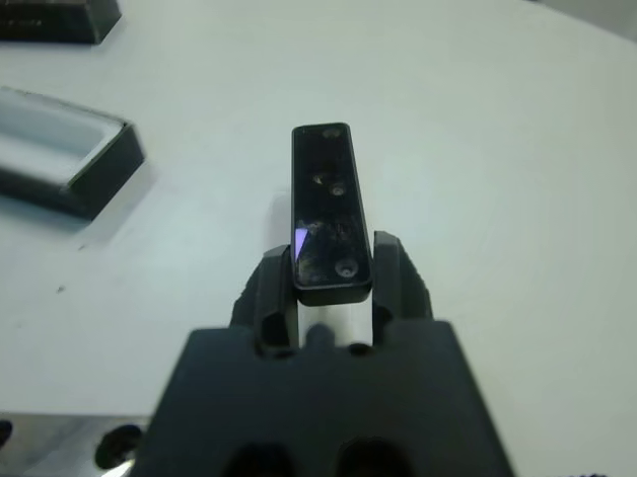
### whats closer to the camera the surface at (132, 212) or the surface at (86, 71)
surface at (132, 212)

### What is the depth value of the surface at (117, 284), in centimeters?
12.6

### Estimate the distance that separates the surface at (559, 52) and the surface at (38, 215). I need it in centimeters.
53.3

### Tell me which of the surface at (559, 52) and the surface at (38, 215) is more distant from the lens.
surface at (559, 52)

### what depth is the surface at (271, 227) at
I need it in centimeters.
15.4

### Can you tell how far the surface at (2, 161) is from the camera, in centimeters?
12.8

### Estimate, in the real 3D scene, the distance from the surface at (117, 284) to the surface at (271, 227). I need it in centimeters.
7.0

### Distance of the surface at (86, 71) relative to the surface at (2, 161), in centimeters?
11.3

